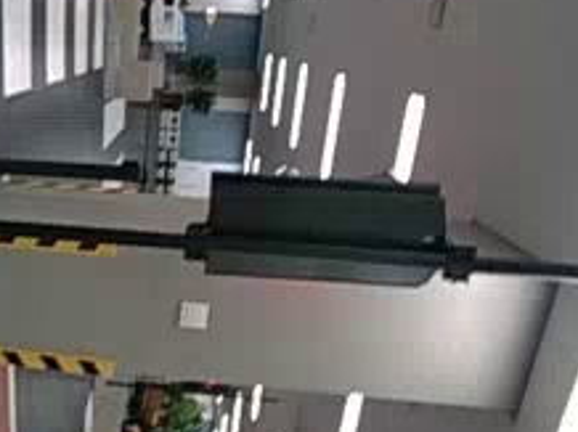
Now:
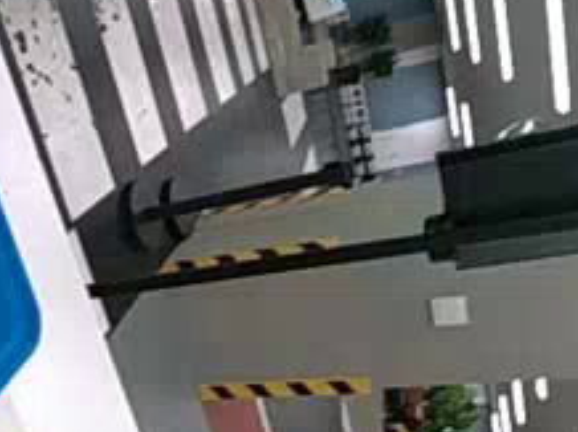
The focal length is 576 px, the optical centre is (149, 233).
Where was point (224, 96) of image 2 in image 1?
[51, 77]
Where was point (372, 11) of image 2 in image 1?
[205, 52]
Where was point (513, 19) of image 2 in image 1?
[308, 98]
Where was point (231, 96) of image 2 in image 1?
[59, 80]
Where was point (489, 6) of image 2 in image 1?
[294, 80]
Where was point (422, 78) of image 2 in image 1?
[232, 125]
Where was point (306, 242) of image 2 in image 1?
[90, 228]
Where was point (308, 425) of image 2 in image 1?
[52, 415]
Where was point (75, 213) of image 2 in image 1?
out of view
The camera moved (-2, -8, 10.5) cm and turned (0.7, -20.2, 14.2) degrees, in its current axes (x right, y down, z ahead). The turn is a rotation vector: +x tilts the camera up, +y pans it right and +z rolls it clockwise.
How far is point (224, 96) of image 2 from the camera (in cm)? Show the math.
In image 1: (51, 77)
Lens distortion: small
Corrected for the turn = (51, 77) rotated by (-0.7, 20.2, -14.2) degrees = (220, 89)
Parallax in y = 89 - 96 = -7 px, too small to triangulate
Depth ≈ 429.7 cm
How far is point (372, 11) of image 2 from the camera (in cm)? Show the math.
In image 1: (205, 52)
Lens distortion: small
Corrected for the turn = (205, 52) rotated by (-0.7, 20.2, -14.2) degrees = (372, 9)
Parallax in y = 9 - 11 = -2 px, too small to triangulate
Depth ≈ 1093.5 cm
